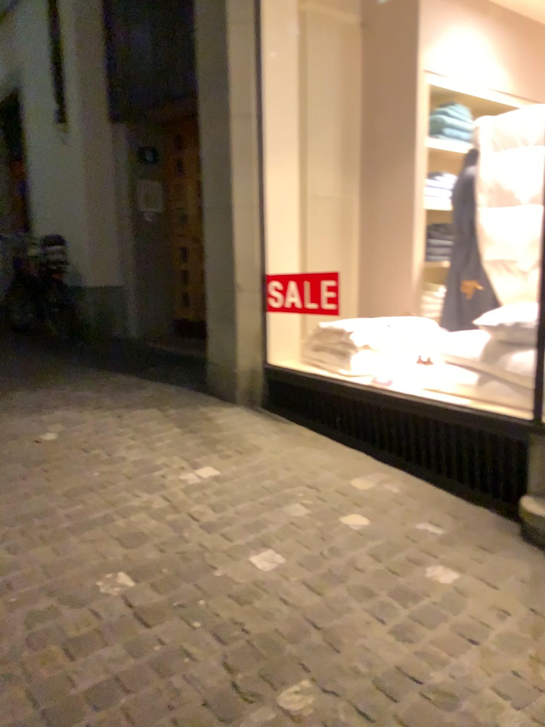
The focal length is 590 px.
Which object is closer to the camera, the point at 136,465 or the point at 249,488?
the point at 249,488

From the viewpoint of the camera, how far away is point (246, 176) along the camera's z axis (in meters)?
3.80

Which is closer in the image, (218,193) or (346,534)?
(346,534)

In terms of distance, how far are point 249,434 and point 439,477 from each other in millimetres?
1070

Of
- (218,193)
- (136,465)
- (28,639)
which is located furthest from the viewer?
(218,193)

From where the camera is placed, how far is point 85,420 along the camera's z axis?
3.60 m

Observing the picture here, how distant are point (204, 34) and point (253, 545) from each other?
303 centimetres

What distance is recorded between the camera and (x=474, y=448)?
106 inches

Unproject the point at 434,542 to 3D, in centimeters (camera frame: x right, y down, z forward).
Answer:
(63, 72, 229)

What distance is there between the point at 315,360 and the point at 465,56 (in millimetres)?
2506

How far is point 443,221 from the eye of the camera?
15.8 ft

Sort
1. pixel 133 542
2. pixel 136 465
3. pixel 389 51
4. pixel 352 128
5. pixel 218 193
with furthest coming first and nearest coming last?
pixel 352 128
pixel 389 51
pixel 218 193
pixel 136 465
pixel 133 542

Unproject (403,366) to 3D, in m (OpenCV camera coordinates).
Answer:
(0.70, 0.06, 3.18)

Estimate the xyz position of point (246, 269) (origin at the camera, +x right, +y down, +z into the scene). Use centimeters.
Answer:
(-16, -56, 391)

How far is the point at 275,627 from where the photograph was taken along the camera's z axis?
1809 millimetres

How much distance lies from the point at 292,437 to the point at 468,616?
161cm

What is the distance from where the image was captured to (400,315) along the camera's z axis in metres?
4.40

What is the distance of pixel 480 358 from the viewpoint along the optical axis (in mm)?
2861

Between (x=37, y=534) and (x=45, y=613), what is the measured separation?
1.70 ft

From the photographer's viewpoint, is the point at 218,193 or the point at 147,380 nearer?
the point at 218,193

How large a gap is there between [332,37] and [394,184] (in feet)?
3.51

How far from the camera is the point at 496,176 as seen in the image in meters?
3.37

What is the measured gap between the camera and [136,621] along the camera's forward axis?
182cm
